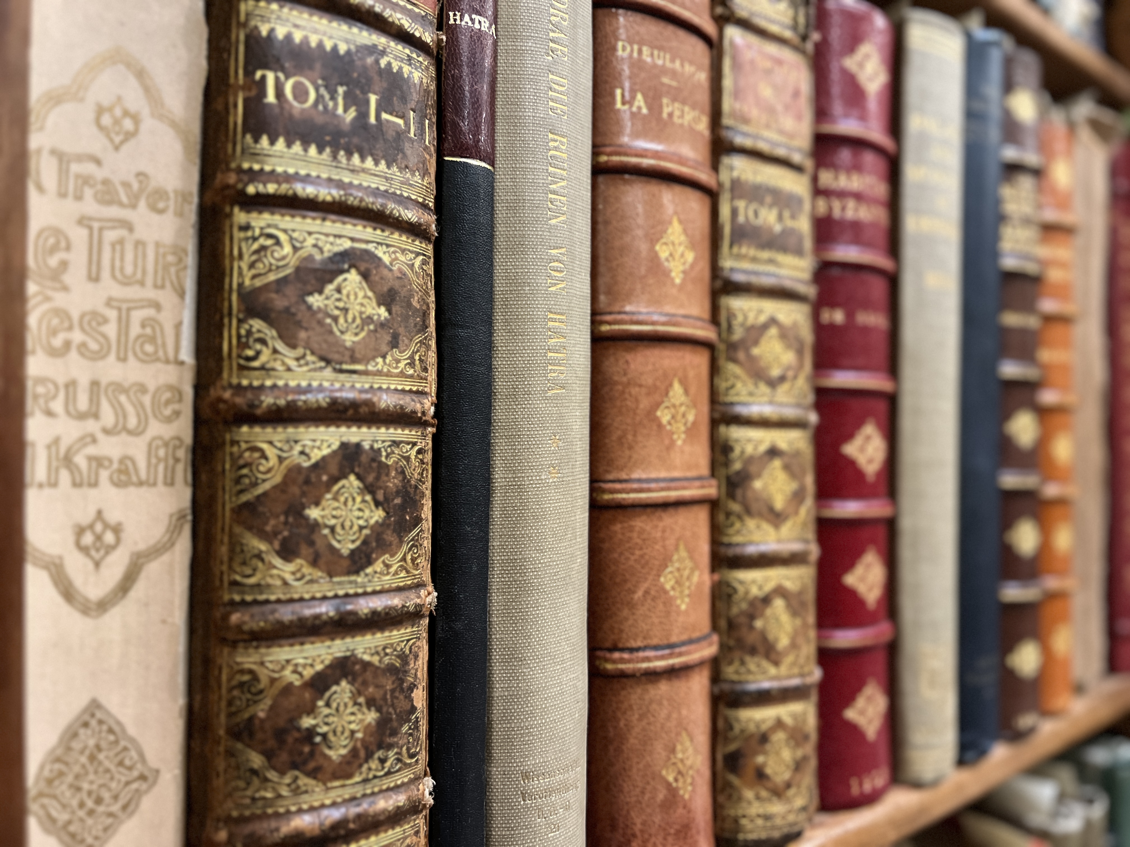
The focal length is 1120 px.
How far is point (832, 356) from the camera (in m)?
0.487
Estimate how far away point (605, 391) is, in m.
0.414
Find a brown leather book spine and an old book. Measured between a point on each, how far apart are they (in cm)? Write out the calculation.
Brown leather book spine: pixel (1019, 398), depth ~ 55.7 cm
Old book: pixel (928, 393), depth ~ 51.2 cm
Offset across the image ~ 6.0 cm
Depth offset = 55.7 - 51.2 = 4.5 cm
Straight-line distance = sqrt(offset across the image**2 + depth offset**2) = sqrt(6.0**2 + 4.5**2) = 7.5 cm
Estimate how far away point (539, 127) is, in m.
0.388
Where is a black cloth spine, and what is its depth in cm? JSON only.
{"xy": [981, 401], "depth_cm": 53.2}
